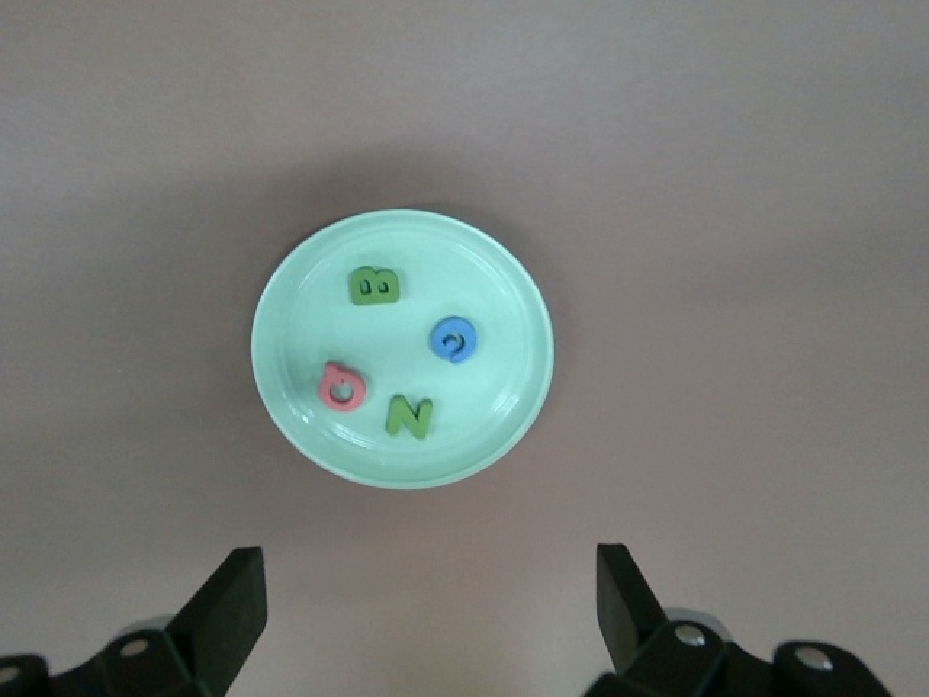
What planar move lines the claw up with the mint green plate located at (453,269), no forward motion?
0.1 inches to the right, 3.5 inches up
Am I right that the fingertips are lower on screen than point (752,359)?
yes
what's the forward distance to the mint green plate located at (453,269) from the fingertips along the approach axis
approximately 8.6 inches
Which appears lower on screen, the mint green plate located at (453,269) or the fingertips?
the fingertips
